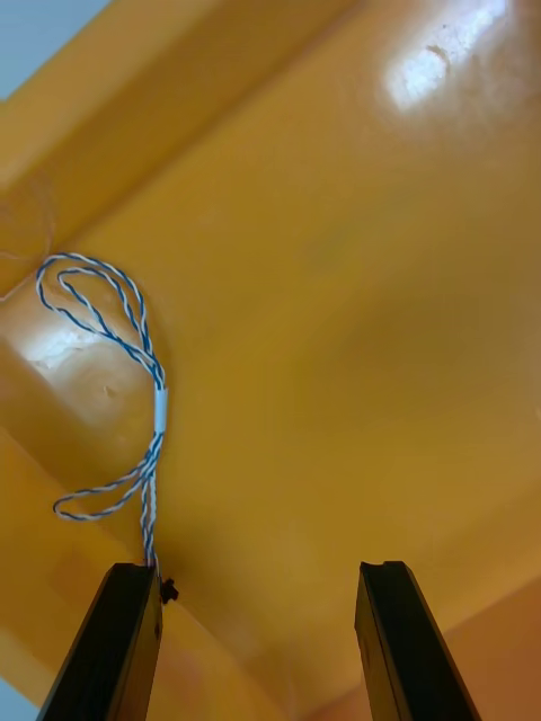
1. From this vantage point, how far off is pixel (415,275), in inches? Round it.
7 inches
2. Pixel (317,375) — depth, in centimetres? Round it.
20 centimetres
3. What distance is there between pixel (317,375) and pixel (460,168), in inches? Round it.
4 inches
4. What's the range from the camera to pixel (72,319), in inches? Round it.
7 inches
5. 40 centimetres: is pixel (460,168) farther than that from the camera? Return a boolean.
false
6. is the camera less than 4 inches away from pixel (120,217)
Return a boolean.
false
